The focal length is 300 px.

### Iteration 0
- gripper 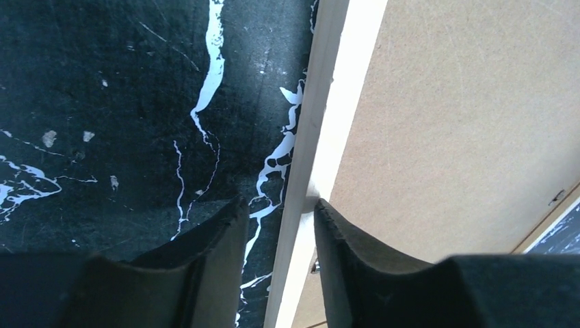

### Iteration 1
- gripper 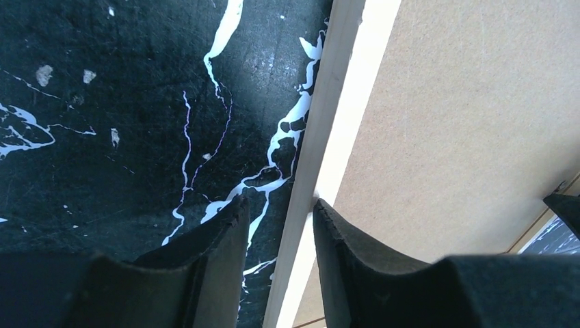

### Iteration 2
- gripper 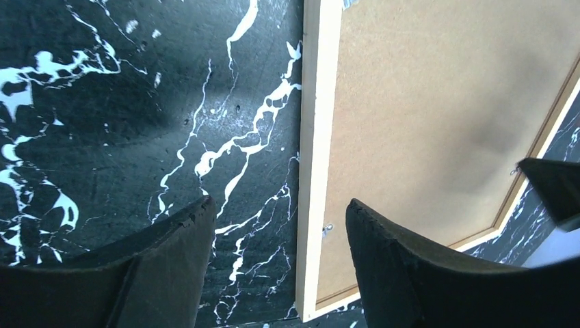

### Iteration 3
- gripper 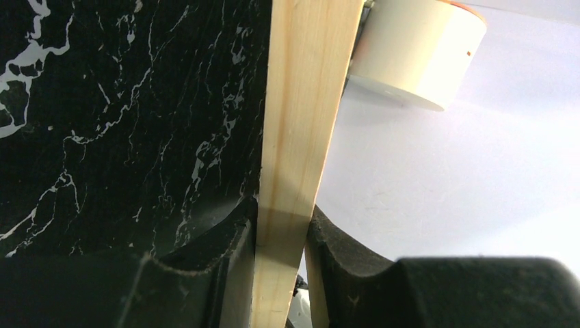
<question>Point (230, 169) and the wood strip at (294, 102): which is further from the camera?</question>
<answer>Point (230, 169)</answer>
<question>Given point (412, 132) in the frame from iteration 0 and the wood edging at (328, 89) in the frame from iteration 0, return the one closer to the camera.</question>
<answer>The wood edging at (328, 89) in the frame from iteration 0</answer>
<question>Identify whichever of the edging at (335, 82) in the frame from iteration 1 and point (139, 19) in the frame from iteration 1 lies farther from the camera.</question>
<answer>The edging at (335, 82) in the frame from iteration 1</answer>
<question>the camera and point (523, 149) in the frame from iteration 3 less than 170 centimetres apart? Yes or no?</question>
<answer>Yes</answer>
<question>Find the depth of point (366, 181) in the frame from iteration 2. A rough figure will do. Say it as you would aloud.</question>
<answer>Twenty-seven centimetres</answer>
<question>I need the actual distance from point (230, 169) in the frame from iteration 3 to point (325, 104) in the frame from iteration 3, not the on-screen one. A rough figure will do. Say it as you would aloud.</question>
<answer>Thirty-four centimetres</answer>
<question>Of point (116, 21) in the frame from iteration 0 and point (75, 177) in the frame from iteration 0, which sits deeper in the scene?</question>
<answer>Point (75, 177) in the frame from iteration 0</answer>
